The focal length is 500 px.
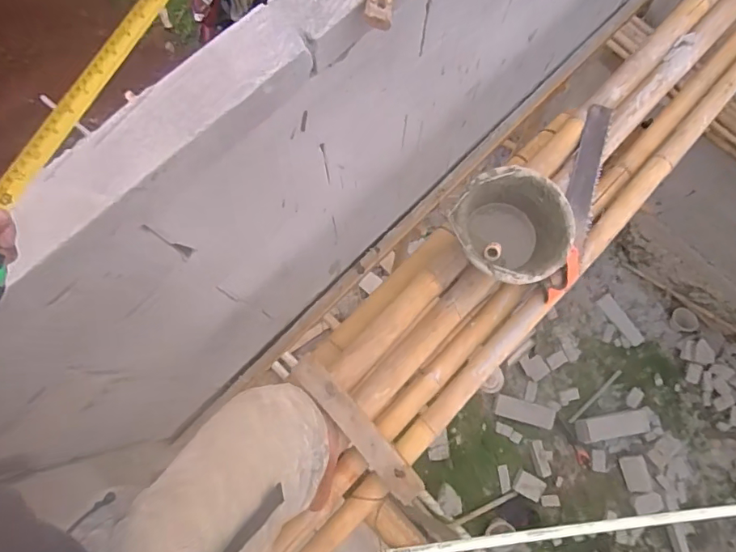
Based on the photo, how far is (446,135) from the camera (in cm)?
159.9

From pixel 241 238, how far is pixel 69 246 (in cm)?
39.0

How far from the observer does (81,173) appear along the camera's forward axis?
0.651 metres

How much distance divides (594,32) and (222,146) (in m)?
1.946

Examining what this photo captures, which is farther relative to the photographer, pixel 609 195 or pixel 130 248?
pixel 609 195

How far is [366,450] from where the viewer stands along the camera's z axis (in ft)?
3.519

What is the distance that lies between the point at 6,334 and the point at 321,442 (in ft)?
1.446

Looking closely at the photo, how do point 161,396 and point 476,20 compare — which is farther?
point 161,396

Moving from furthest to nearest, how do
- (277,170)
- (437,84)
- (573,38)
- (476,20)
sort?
1. (573,38)
2. (437,84)
3. (476,20)
4. (277,170)

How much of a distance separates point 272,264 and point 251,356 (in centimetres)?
42.3

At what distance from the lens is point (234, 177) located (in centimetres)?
80.8

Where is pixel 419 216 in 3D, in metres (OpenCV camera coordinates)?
(0.205, -0.238, 1.965)

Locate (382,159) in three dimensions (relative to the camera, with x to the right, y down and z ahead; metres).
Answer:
(0.040, -0.303, 1.290)

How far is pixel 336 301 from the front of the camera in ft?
6.463

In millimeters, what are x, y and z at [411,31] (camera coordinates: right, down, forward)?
(79, -440, 885)

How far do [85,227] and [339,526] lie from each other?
0.790 metres

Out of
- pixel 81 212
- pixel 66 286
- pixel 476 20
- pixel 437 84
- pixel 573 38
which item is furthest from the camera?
pixel 573 38

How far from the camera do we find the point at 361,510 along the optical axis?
107.6 cm

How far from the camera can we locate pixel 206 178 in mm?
749

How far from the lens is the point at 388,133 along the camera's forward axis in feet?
3.918

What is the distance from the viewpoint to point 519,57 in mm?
1532

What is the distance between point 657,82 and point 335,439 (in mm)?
1219

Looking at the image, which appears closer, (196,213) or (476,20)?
(196,213)
